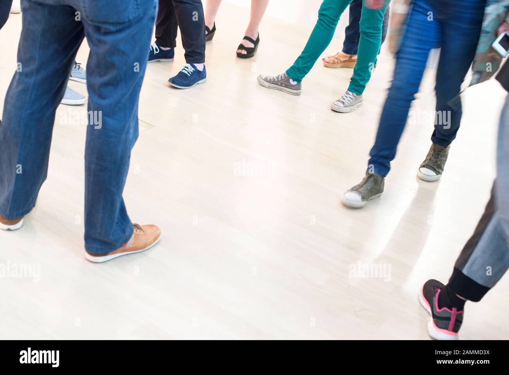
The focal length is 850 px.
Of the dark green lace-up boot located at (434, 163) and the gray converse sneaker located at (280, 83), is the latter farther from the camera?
yep
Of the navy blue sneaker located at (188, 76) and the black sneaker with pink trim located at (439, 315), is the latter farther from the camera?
nope
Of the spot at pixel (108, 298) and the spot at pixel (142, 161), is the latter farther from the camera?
yep
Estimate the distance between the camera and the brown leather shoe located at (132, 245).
That's 3.14 m.
